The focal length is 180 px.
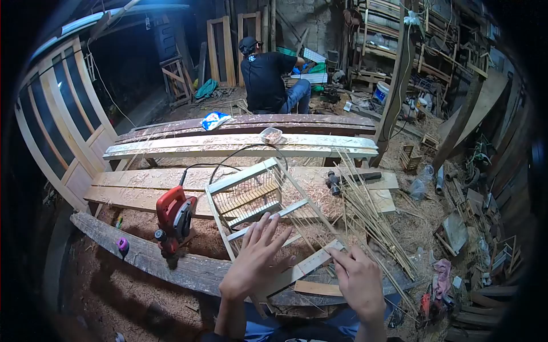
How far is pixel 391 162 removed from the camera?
1.53 metres

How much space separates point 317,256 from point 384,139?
44.36 inches

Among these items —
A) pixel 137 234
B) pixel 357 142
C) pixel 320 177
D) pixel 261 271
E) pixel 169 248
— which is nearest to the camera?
pixel 261 271

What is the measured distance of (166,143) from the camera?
3.006 ft

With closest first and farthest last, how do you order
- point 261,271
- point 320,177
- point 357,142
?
point 261,271 < point 320,177 < point 357,142

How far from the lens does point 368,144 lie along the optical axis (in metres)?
0.84

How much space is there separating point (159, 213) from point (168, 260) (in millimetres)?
175

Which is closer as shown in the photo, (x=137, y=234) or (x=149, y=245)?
(x=149, y=245)

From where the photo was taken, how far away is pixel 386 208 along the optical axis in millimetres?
615

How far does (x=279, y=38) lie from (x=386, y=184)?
3322mm

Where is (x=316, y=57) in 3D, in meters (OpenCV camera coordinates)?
(0.708, -1.962, 2.443)

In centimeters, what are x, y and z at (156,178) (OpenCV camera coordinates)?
(-61.3, 2.3, 75.8)

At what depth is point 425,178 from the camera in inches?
46.48

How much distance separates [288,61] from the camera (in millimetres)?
1313

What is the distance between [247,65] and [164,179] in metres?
1.15

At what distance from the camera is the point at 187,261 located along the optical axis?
1.625 feet

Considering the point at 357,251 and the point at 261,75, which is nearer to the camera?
the point at 357,251

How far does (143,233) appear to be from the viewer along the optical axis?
1.00 metres

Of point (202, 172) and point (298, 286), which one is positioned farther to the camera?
point (202, 172)

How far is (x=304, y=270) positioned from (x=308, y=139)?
70.6cm

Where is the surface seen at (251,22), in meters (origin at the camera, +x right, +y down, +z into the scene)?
(-0.395, -2.587, 2.132)

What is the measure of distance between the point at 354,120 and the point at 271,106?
0.78 m

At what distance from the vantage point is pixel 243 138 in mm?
901
